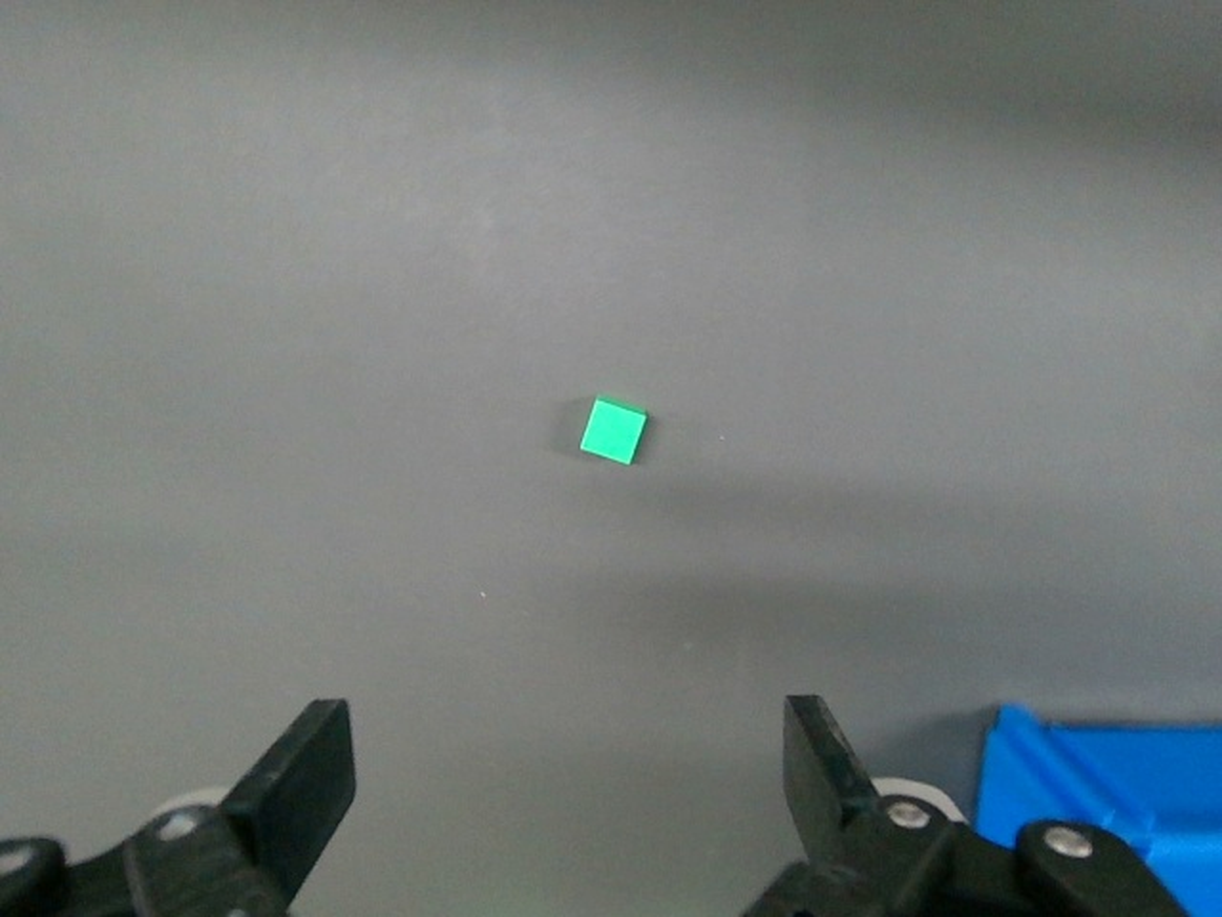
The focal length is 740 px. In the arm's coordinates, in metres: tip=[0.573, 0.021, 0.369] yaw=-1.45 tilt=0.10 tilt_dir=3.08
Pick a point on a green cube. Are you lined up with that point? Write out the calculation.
Green cube: pixel (617, 425)
Where the gripper would land: (611, 460)
Error right in the picture ≈ 0.005 m
Error up in the picture ≈ 0.025 m
Picture right, in the arm's axes = (cos(yaw), sin(yaw)) = (cos(-1.45), sin(-1.45)) = (0.121, -0.993)
Picture up, in the arm's axes = (-sin(yaw), cos(yaw)) = (0.993, 0.121)
Move = error right * picture right + error up * picture up = 0.005 * (0.121, -0.993) + 0.025 * (0.993, 0.121) = (0.025, -0.002) m
Goal = tip + move = (0.573, 0.021) + (0.025, -0.002) = (0.598, 0.019) m
Length of the move = sqrt(0.025^2 + (-0.002)^2) = 0.025 m
Lined up (within 0.02 m)? 0.025 >= 0.02, so no
